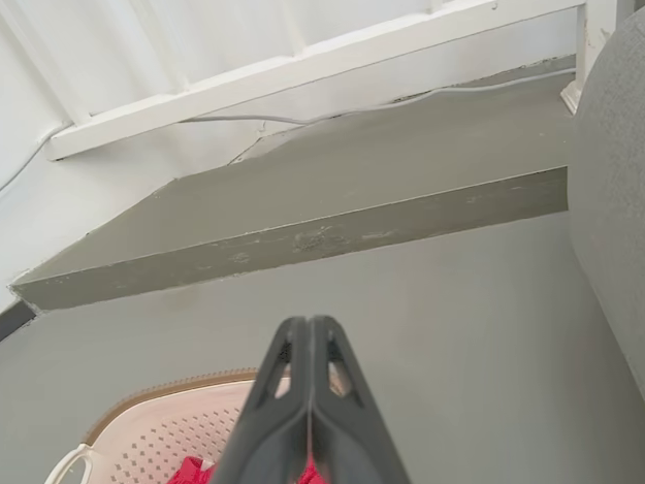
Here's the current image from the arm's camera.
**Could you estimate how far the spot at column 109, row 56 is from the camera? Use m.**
about 0.868 m

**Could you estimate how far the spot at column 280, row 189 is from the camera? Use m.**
about 0.846 m

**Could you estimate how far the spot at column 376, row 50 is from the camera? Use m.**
about 0.723 m

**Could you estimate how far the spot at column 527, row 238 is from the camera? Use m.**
about 0.684 m

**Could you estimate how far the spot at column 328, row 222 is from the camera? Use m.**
about 0.746 m

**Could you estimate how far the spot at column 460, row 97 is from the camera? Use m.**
about 0.896 m

